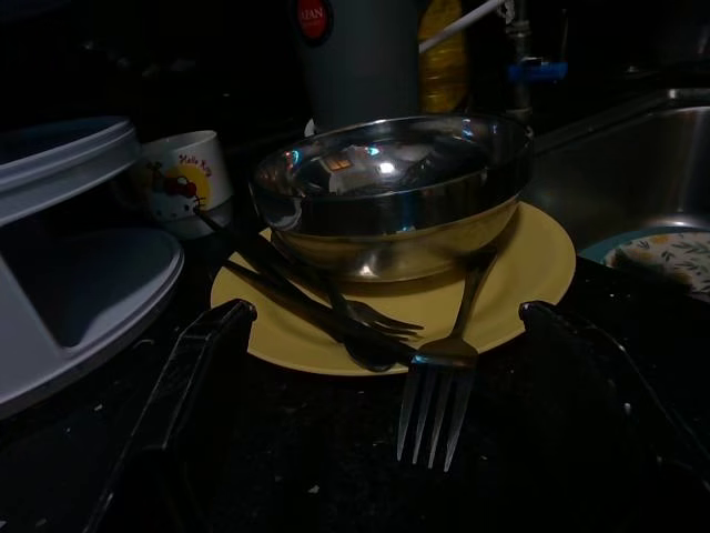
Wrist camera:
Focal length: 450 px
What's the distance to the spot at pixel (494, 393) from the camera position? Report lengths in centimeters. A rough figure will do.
Roughly 19 cm.

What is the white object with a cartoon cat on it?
A Hello Kitty mug

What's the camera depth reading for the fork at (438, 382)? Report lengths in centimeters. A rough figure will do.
Close to 17 cm.

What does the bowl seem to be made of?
The bowl seems to be made of shiny metal, likely stainless steel.

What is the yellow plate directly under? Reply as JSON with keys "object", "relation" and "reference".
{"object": "yellow plate", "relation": "under", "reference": "bowl"}

